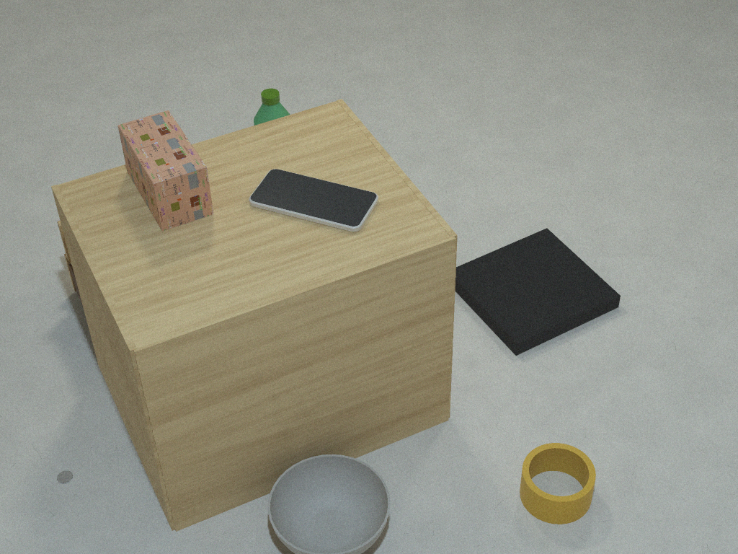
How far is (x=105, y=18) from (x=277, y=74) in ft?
1.399

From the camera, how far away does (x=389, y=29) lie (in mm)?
2359

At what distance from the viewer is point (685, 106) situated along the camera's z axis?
214.7cm

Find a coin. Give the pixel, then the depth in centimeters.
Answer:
(65, 477), 156.0 centimeters

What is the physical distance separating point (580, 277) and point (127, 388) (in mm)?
727

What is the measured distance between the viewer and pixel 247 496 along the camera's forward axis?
59.79 inches

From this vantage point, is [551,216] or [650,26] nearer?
[551,216]

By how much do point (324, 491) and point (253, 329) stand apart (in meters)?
0.299

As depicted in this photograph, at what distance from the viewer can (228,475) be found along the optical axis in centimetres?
147.4

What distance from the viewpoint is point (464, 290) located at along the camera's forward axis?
1775mm

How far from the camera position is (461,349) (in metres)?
1.716

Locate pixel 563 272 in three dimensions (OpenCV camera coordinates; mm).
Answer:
(297, -7, 1794)

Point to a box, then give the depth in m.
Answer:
(533,291), 1.765 m

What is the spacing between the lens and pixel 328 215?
4.635ft

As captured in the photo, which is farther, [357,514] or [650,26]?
[650,26]

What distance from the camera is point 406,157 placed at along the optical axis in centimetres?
205.3

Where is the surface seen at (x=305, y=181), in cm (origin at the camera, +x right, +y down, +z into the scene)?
(-8.0, -11.9, 146.1)

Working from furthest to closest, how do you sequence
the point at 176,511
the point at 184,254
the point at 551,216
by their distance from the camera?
the point at 551,216, the point at 176,511, the point at 184,254

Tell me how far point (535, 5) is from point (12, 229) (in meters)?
1.155
